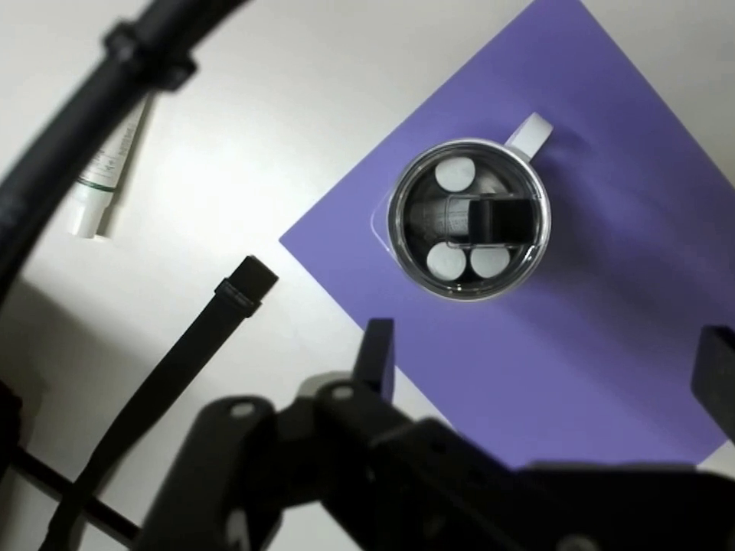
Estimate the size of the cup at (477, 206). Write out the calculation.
Physical span: about 8.4 cm
Endpoints: (387, 205), (550, 208)
Span in pixels = sqrt((550 - 387)^2 + (208 - 205)^2) = 163 px
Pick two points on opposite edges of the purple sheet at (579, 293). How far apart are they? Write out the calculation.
Physical span: about 32.8 cm
Endpoints: (418, 108), (714, 448)
Span in pixels = sqrt((714 - 418)^2 + (448 - 108)^2) = 451 px
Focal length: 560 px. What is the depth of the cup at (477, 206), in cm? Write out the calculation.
Depth = focal length * physical span / span in pixels = 560 * 8.4 / 163 = 28.9 cm
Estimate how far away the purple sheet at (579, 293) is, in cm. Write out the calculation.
Depth = focal length * physical span / span in pixels = 560 * 32.8 / 451 = 40.7 cm
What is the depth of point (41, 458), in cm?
41.4
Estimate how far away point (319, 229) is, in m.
0.391
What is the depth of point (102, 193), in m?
0.371
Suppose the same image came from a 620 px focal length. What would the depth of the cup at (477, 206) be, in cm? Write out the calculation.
Depth = focal length * physical span / span in pixels = 620 * 8.4 / 163 = 32.0 cm
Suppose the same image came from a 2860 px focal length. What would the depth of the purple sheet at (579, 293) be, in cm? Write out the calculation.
Depth = focal length * physical span / span in pixels = 2860 * 32.8 / 451 = 208.0 cm
